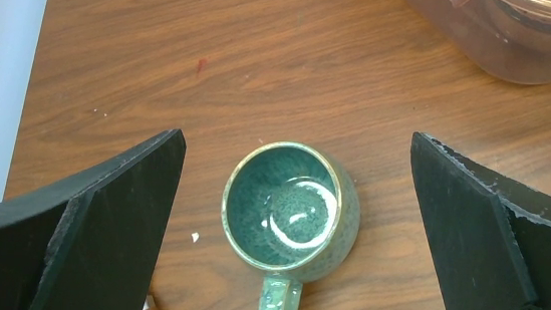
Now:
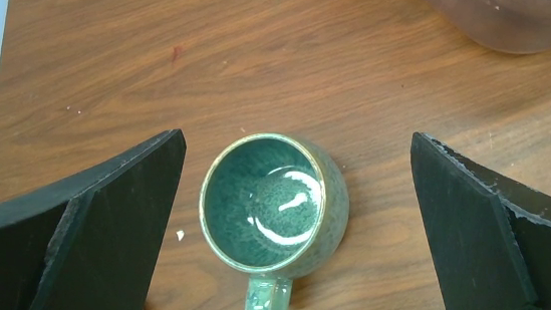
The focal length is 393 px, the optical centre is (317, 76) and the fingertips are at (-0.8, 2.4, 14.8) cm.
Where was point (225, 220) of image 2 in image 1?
[241, 224]
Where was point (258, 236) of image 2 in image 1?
[271, 241]
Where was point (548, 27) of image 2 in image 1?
out of view
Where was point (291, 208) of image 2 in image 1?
[303, 217]
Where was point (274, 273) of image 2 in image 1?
[289, 272]
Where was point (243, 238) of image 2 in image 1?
[256, 242]
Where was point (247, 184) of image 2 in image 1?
[263, 191]
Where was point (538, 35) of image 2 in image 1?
[543, 68]
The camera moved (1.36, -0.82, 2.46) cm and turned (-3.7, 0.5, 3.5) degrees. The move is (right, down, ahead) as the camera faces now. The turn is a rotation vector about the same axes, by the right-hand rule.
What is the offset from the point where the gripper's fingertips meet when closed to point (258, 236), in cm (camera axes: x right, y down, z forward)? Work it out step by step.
Match in image 1: (271, 241)
Lens distortion: small
Without the rotation = (271, 241) rotated by (3.7, -0.5, -3.5) degrees = (278, 215)
Shift in y = 215 - 236 = -21 px
Pixels from centre = 215 - 76 = 139 px
Depth = (focal length * move down - pixels from centre * move ahead) / shift = (393 * (-0.82) - 139 * 2.46) / (-21) = (-322.26 - 341.94) / (-21) = -664.2 / (-21) = 31.6 cm
Right of the camera = (x - centre x) * depth / focal length = (258 - 317) * 31.6 / 393 = -4.7 cm
Down from the camera = (y - centre y) * depth / focal length = (236 - 76) * 31.6 / 393 = 12.9 cm
Offset = (right, down, depth) - fingertips = (-4.7, 12.9, 31.6) - (-0.8, 2.4, 14.8) = (-3.9, 10.5, 16.8) cm
If I closed now, would that point be between the fingertips? no
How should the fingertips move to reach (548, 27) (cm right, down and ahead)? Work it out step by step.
Match in image 1: out of view, so can't triangulate
Depth by eye: about 29.9 cm
Right of the camera: about 17.8 cm
Down from the camera: about -3.8 cm
Offset = (right, down, depth) - fingertips = (17.8, -3.8, 29.9) - (-0.8, 2.4, 14.8) = (18.6, -6.2, 15.1) cm
If I closed now, would that point be between the fingertips? no
